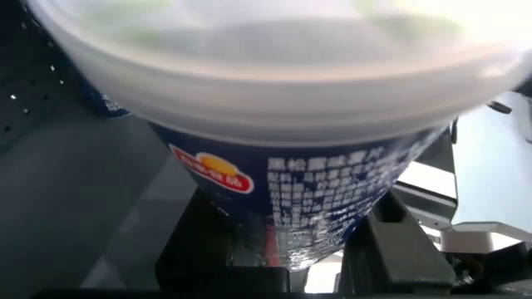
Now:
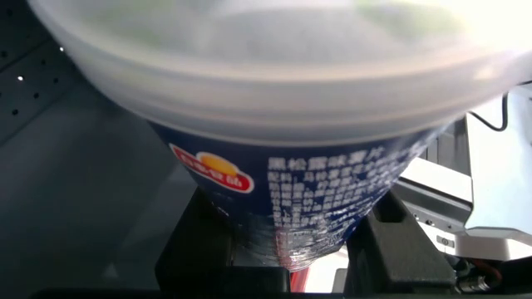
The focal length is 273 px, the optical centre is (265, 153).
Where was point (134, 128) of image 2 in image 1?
[122, 139]
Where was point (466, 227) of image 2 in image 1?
[453, 223]
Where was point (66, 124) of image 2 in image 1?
[57, 139]
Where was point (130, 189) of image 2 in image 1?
[120, 198]
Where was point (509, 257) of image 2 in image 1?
[492, 248]
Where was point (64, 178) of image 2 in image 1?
[55, 189]
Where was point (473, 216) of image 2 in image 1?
[457, 212]
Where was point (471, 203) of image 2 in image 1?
[456, 200]
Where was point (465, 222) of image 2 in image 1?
[451, 218]
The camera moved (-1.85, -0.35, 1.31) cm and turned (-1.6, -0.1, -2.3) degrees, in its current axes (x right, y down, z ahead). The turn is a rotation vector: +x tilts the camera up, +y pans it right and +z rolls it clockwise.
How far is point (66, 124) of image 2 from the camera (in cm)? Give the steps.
Same point in image 1: (57, 139)
Lens distortion: small
Without the rotation = (57, 139) rotated by (1.6, 0.1, 2.3) degrees = (58, 123)
Parallax in x = 58 - 66 = -8 px, too small to triangulate
Estimated depth ~ 28.5 cm
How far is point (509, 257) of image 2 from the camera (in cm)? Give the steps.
Same point in image 1: (492, 248)
Lens distortion: small
Without the rotation = (492, 248) rotated by (1.6, 0.1, 2.3) degrees = (487, 249)
Parallax in x = 487 - 509 = -22 px
Pixels from centre = 487 - 265 = 222 px
Depth = (focal length * move right - pixels from centre * move ahead) / parallax = (273 * (-1.85) - 222 * 1.31) / (-22) = (-505.05 - 290.82) / (-22) = -795.87 / (-22) = 36.2 cm
